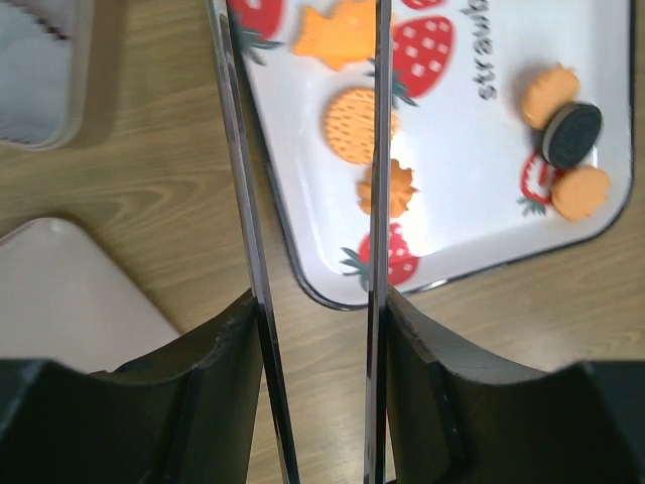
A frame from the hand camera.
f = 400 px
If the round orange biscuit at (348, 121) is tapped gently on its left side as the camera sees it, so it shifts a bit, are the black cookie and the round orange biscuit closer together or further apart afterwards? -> closer together
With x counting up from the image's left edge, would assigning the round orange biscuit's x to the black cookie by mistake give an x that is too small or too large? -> too small
